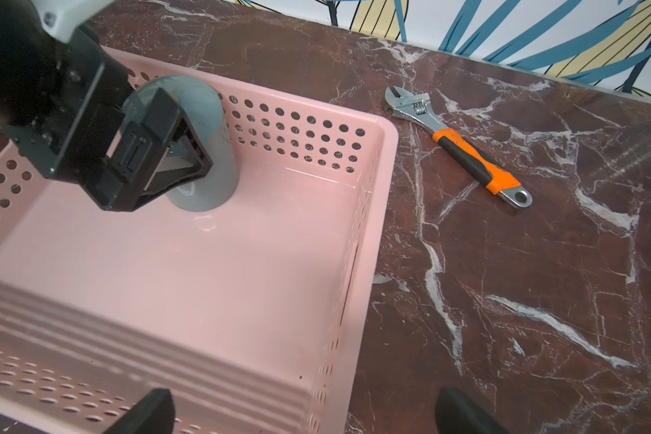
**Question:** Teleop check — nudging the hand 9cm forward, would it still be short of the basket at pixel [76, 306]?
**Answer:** yes

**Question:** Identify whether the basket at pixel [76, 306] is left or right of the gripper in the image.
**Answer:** left

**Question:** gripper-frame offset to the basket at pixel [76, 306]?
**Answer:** left 20.0cm, down 6.8cm, forward 13.2cm

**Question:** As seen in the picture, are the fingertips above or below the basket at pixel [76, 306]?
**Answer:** below

